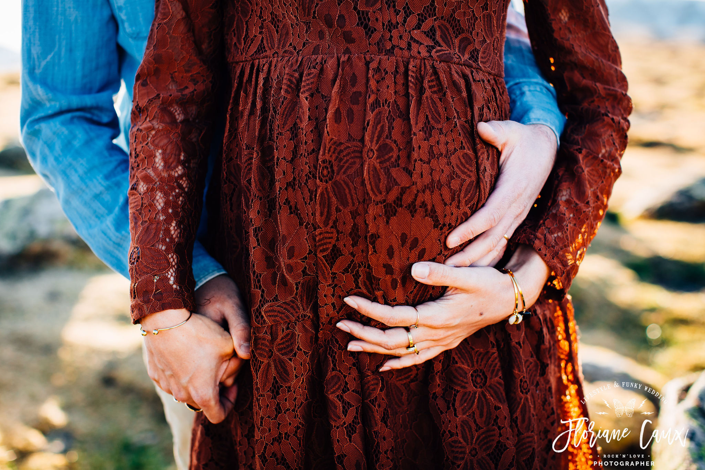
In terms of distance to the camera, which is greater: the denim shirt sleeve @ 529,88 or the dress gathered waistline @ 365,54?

the denim shirt sleeve

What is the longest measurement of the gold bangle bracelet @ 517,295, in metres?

roughly 0.058 m

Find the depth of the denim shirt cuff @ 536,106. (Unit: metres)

roughly 0.623 m

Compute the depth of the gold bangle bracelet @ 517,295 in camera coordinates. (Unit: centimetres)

roughly 54.5 cm

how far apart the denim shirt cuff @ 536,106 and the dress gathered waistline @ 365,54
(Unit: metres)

roughly 0.237 m

